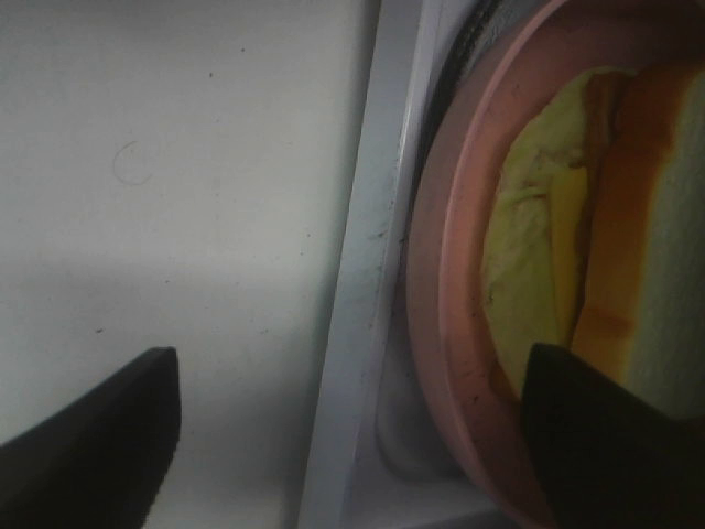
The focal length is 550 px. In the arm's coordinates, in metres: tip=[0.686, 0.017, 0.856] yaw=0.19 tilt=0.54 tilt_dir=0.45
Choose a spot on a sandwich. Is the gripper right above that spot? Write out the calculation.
Sandwich: pixel (551, 243)
Spot straight below the gripper: (204, 269)
Gap right in the picture ≈ 0.103 m
Gap up in the picture ≈ 0.014 m
Picture right, in the arm's axes = (cos(yaw), sin(yaw)) = (cos(0.19), sin(0.19)) = (0.982, 0.189)
Picture up, in the arm's axes = (-sin(yaw), cos(yaw)) = (-0.189, 0.982)
Move = gap right * picture right + gap up * picture up = 0.103 * (0.982, 0.189) + 0.014 * (-0.189, 0.982) = (0.098, 0.033) m
Goal = tip + move = (0.686, 0.017) + (0.098, 0.033) = (0.784, 0.050) m
Distance to move = sqrt(0.098^2 + 0.033^2) = 0.103 m
Lined up (within 0.02 m)? 0.103 >= 0.02, so no
